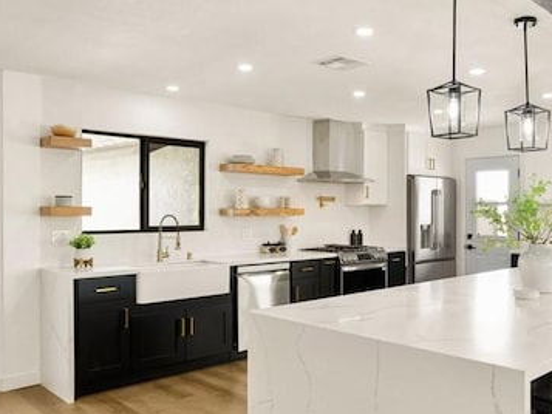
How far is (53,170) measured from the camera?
489 centimetres

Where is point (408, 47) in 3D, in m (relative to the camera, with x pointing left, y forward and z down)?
(-0.86, 3.57, -1.03)

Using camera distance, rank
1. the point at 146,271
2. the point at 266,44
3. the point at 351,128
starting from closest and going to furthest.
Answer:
the point at 266,44, the point at 146,271, the point at 351,128

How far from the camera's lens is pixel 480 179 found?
7.19 m

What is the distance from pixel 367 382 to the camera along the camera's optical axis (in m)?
2.05

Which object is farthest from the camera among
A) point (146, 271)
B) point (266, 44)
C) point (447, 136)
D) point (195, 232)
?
point (195, 232)

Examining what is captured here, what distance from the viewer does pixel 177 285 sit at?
4822 millimetres

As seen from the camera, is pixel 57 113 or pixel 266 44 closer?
pixel 266 44

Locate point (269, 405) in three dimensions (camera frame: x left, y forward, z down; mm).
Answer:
(20, 2480, 855)

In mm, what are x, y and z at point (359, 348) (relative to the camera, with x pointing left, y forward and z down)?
(-312, 2086, 524)

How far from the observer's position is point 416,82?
4564mm

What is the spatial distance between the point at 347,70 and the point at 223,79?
1.06m

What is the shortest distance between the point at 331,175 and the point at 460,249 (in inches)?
88.2

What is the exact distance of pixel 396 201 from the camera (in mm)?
6998

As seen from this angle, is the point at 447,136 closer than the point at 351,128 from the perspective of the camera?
Yes

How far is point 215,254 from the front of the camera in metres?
5.81

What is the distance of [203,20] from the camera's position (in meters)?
3.28

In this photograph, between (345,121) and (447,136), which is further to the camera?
(345,121)

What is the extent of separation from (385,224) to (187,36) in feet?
13.8

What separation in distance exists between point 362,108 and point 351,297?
332 centimetres

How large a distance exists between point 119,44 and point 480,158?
5007mm

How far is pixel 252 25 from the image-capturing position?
332cm

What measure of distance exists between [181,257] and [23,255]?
4.36 feet
